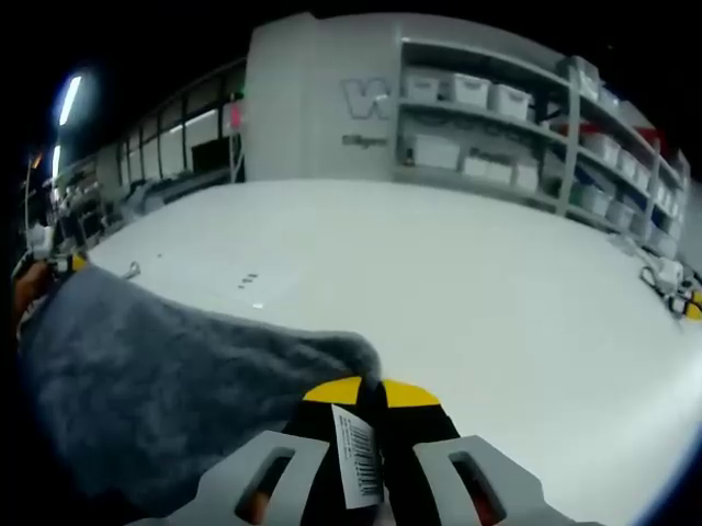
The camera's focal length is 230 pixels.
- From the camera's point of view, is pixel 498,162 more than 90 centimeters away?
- yes
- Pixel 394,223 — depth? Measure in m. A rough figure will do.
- Its depth is about 0.36 meters.
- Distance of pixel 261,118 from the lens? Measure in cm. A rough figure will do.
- Maybe 194 centimeters.
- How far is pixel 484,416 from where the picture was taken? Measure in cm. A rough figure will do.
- Pixel 484,416 sits about 10 centimeters away.
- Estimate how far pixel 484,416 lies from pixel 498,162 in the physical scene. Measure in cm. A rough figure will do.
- I'd say 254 centimeters.
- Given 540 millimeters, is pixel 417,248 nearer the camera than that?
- yes
